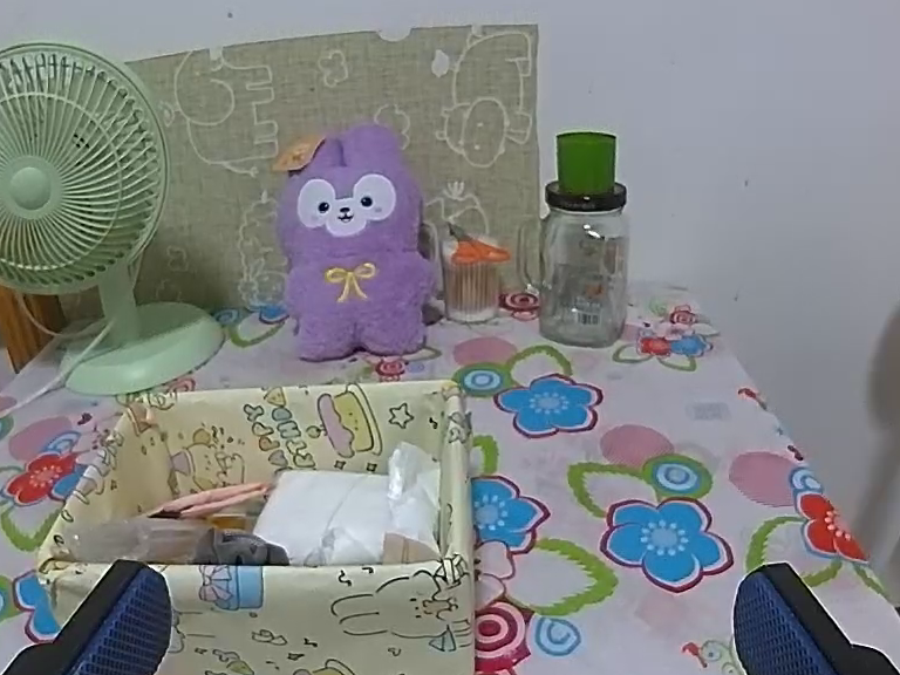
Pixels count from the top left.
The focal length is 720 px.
If the picture were rotated 90 degrees to the right, would the purple plush toy at (x=361, y=281) sit above or below the green desk fan at (x=48, y=165)?
[A] below
[B] above
[A] below
If someone meant to list the green desk fan at (x=48, y=165) and the purple plush toy at (x=361, y=281) from left to right but mistakenly went right to left, which would they name first, the purple plush toy at (x=361, y=281) or the green desk fan at (x=48, y=165)?
[A] the purple plush toy
[B] the green desk fan
[A] the purple plush toy
